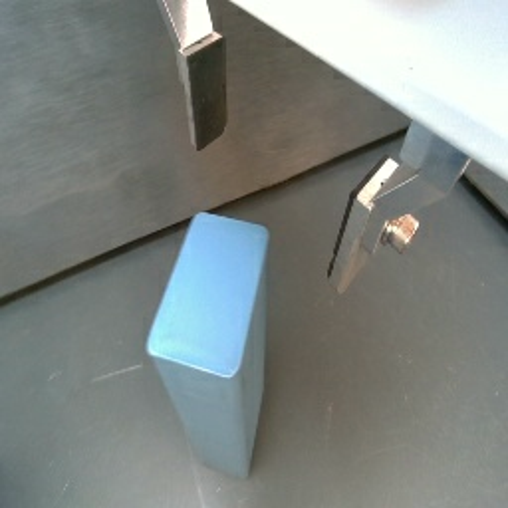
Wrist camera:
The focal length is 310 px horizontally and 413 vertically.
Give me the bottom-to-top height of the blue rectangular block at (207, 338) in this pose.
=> 10.1 cm
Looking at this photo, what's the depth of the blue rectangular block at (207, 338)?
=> 8.4 cm
